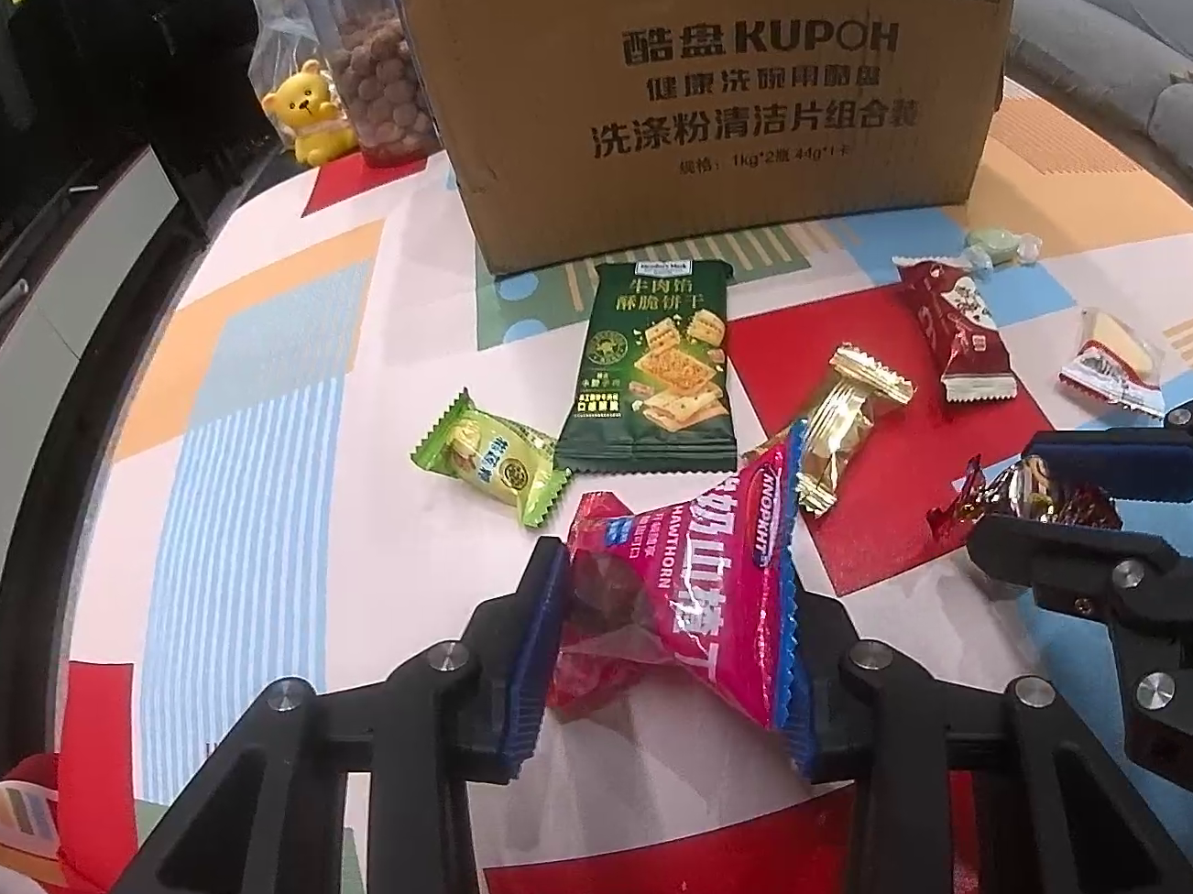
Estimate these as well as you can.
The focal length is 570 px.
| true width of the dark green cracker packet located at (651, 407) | 45 millimeters. |
